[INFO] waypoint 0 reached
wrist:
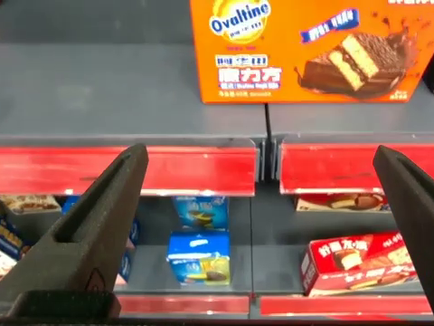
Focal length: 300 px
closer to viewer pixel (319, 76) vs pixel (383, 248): pixel (319, 76)
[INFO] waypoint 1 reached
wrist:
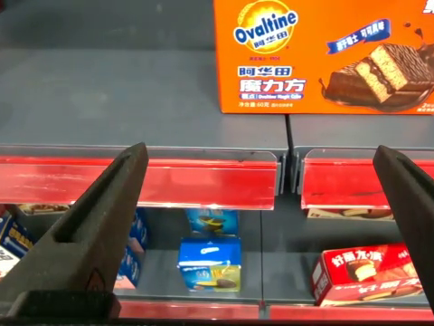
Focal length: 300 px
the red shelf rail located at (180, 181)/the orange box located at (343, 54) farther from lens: red shelf rail
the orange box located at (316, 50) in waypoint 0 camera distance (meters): 0.203
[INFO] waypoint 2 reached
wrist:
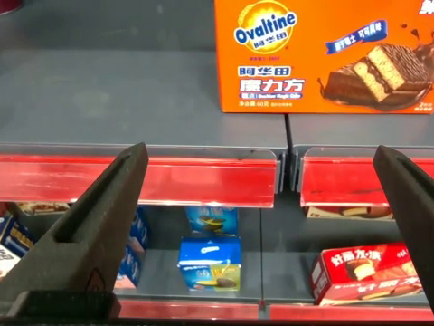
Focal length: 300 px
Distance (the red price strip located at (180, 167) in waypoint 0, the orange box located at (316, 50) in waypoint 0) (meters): 0.130
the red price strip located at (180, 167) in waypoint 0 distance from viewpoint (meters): 0.226
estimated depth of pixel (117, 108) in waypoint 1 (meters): 0.256
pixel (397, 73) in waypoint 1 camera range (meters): 0.196
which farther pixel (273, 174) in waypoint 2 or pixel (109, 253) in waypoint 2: pixel (273, 174) in waypoint 2
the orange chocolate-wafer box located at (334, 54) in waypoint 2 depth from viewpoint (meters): 0.194
